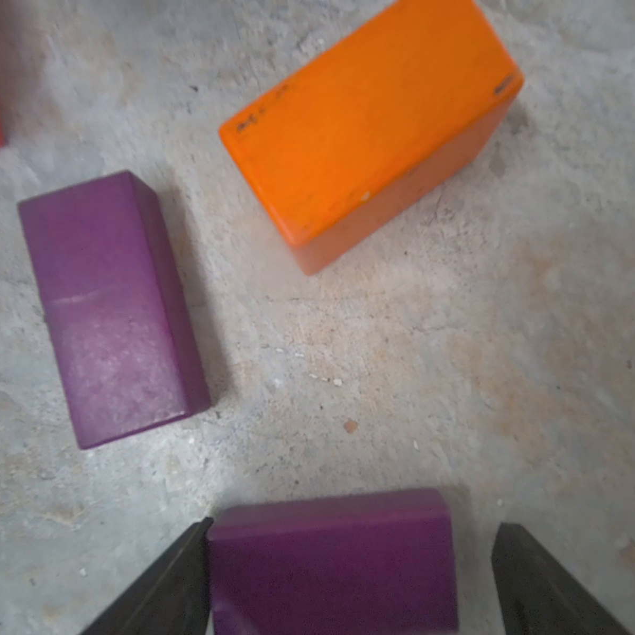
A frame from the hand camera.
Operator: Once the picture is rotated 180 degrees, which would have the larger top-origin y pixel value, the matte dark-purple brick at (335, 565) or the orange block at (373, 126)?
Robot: The orange block
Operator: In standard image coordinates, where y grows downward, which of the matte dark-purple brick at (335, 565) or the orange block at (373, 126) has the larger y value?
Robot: The matte dark-purple brick
